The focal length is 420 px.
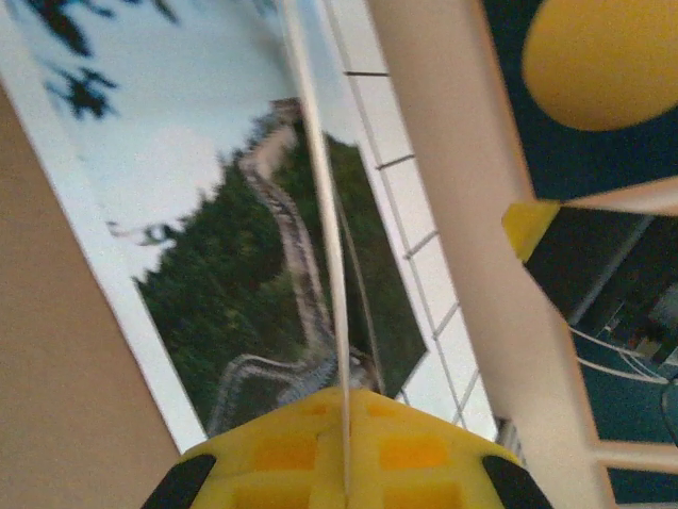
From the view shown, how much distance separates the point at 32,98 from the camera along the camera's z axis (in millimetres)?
187

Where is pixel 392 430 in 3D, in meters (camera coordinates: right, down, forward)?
(0.009, 0.030, 0.072)

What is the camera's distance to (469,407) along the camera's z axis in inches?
20.58

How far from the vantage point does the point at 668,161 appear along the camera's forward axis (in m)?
0.46

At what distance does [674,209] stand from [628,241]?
0.38m

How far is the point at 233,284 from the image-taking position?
259mm

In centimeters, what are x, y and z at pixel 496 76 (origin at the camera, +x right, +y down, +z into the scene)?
(19.0, -21.5, 50.7)

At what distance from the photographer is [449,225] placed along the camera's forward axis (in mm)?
590

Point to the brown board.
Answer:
(51, 372)

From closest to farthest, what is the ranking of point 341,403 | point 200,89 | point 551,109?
1. point 341,403
2. point 200,89
3. point 551,109

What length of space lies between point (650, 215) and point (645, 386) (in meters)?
0.49

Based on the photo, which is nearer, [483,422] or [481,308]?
[483,422]

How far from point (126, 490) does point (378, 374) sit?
0.740 feet

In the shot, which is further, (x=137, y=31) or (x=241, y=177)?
(x=241, y=177)

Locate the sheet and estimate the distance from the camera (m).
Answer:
(291, 271), 0.303 m

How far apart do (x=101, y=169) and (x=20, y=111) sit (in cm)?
3.9

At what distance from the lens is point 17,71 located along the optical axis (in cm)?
18.4

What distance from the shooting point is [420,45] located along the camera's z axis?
533 millimetres

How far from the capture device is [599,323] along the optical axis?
198mm
